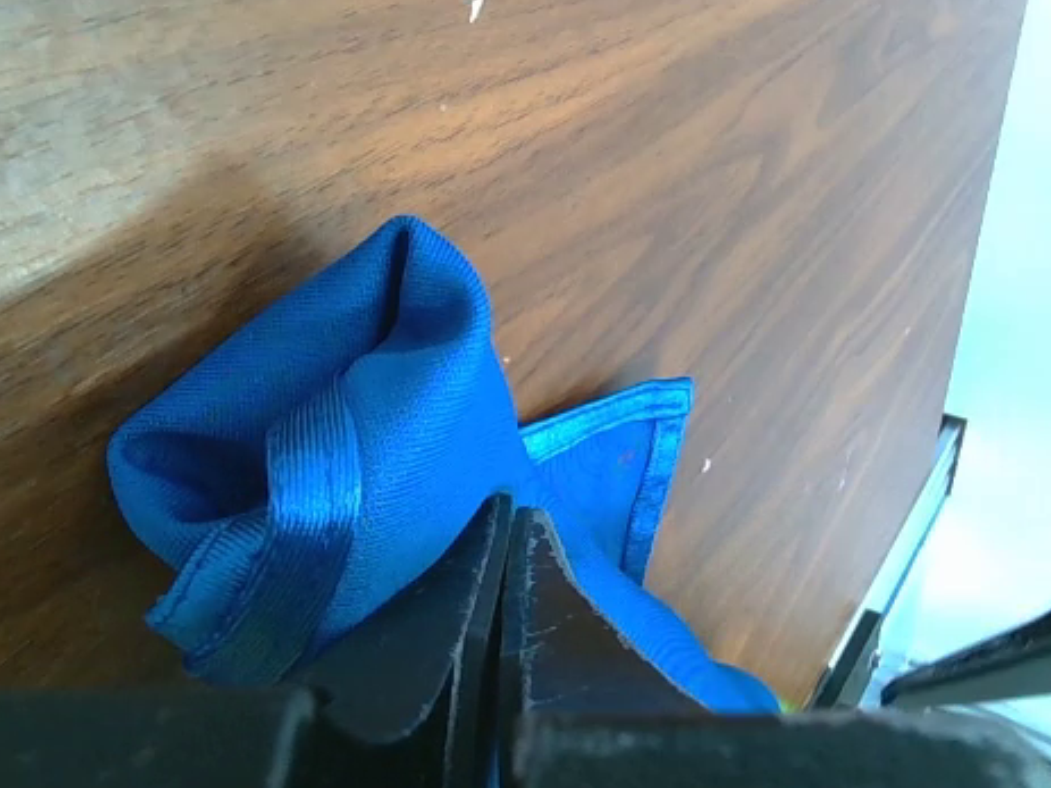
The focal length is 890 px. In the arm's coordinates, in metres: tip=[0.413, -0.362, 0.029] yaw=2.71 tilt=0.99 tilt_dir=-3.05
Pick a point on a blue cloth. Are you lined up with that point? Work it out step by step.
Blue cloth: pixel (309, 468)
Where the gripper would land if lowered straight down: (436, 489)
Gap right in the image ≈ -0.043 m
Gap up in the image ≈ 0.031 m
Image right, in the arm's axes = (cos(yaw), sin(yaw)) = (cos(2.71), sin(2.71)) = (-0.908, 0.418)
Image up, in the arm's axes = (-sin(yaw), cos(yaw)) = (-0.418, -0.908)
Move = gap right * image right + gap up * image up = -0.043 * (-0.908, 0.418) + 0.031 * (-0.418, -0.908) = (0.026, -0.046) m
Goal = tip + move = (0.413, -0.362) + (0.026, -0.046) = (0.439, -0.408) m
Length of the move = sqrt(0.026^2 + (-0.046)^2) = 0.053 m
Lined up (within 0.02 m)? 0.053 >= 0.02, so no
